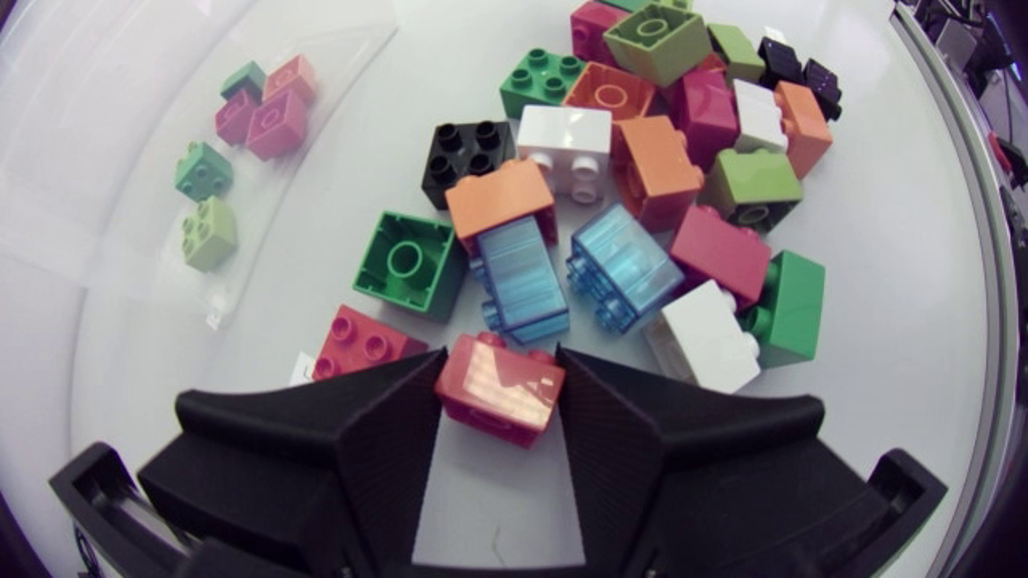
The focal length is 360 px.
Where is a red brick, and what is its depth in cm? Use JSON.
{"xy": [501, 387], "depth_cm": 9.0}
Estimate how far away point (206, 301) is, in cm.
14.1
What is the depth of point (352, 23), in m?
0.17
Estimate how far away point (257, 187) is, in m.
0.16
